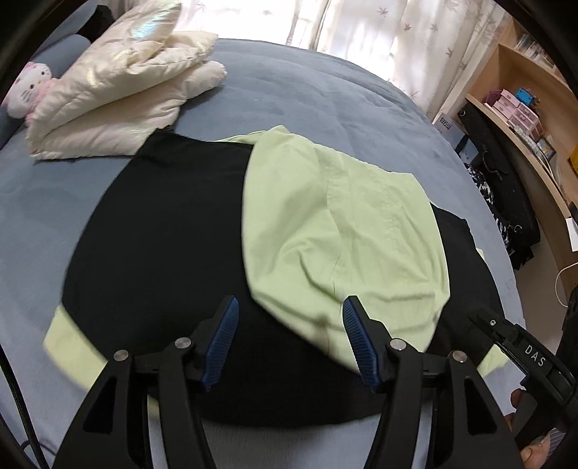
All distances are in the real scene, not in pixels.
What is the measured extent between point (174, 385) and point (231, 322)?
0.164 feet

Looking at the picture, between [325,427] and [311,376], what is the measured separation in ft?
0.179

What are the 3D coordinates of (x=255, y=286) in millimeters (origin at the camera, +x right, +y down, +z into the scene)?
(-24, 32, 161)

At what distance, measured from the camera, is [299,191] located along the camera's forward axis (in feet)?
0.653

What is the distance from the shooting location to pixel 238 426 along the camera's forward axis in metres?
0.126

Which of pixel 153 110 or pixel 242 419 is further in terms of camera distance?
pixel 153 110

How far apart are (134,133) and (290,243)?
28.0 cm

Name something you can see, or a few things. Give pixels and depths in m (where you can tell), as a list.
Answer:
- Hello Kitty plush (29, 90)
- folded cream puffer jacket (119, 94)
- blue bed (325, 101): 0.463 m

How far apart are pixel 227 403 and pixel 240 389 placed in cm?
1.5

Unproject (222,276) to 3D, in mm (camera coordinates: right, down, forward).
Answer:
(-53, 27, 172)

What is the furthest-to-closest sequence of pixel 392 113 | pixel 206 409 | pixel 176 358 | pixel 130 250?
1. pixel 392 113
2. pixel 130 250
3. pixel 206 409
4. pixel 176 358

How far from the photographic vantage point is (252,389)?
139 mm

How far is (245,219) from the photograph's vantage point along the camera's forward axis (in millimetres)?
180

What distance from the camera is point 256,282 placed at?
0.163 meters

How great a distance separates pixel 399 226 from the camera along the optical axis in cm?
23.3

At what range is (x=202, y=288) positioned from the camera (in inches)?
6.48

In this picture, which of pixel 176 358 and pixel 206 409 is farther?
pixel 206 409

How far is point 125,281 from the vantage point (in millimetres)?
146
